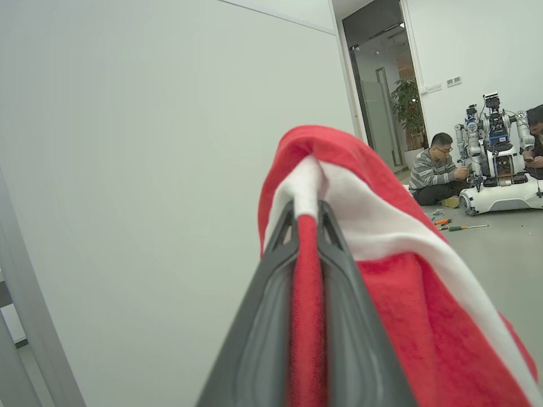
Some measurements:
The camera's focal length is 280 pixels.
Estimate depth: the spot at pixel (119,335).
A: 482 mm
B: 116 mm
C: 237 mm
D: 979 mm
A
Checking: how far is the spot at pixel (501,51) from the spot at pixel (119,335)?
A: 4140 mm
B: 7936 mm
A
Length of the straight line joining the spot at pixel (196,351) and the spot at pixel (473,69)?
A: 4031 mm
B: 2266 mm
A
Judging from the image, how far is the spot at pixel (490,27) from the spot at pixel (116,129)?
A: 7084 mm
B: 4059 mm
B
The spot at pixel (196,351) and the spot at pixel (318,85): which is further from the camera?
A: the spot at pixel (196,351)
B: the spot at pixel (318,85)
B
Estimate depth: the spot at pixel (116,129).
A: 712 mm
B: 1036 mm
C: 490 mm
C
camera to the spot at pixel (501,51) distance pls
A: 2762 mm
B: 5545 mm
A
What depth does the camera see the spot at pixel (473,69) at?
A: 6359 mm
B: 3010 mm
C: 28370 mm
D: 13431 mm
B
